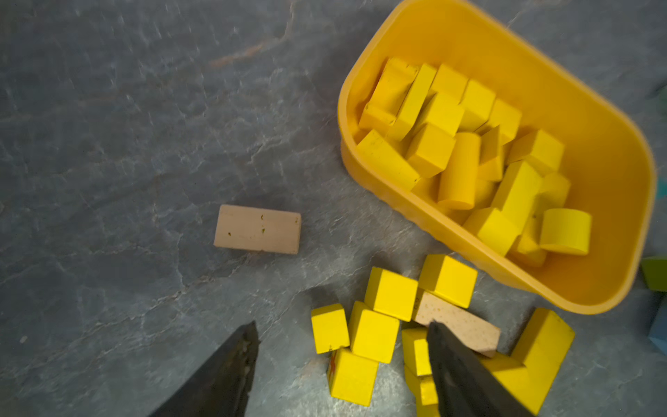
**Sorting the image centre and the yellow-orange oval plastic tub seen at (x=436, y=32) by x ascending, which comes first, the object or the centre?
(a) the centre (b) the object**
a

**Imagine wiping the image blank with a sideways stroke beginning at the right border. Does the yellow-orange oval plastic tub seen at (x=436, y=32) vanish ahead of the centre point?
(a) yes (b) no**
a

